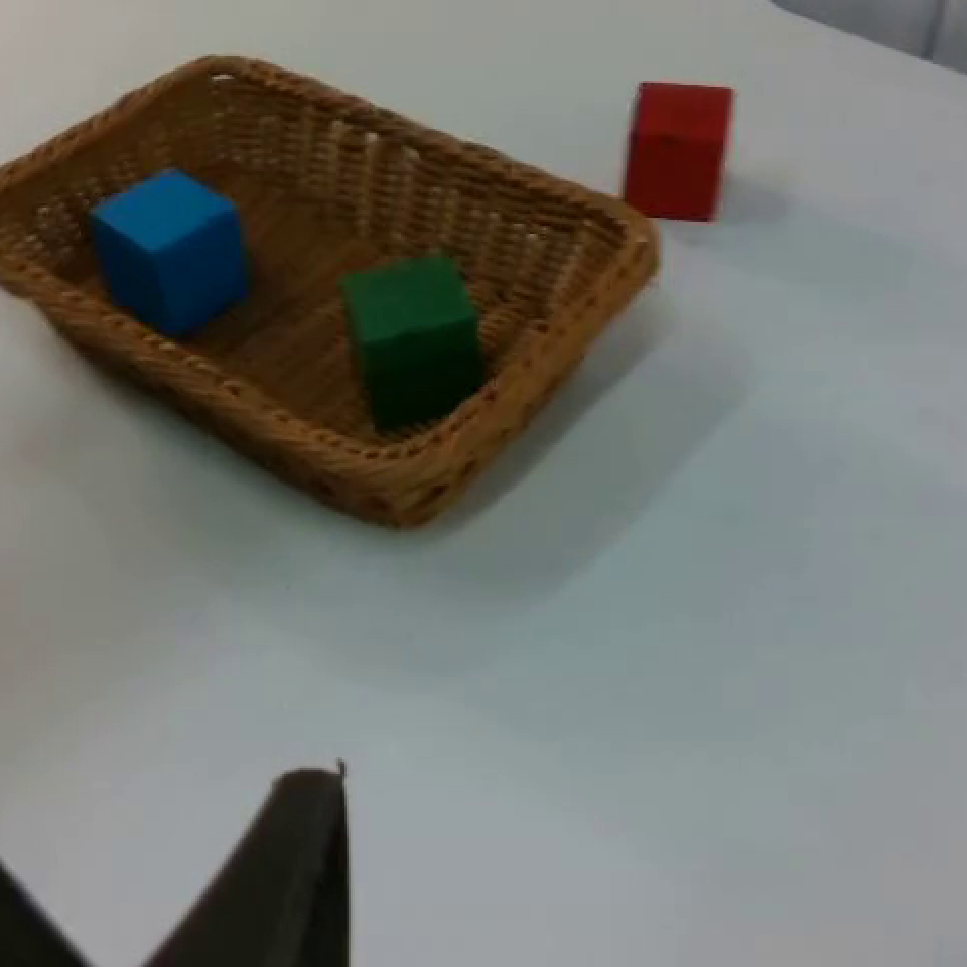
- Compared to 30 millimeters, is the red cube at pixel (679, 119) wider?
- yes
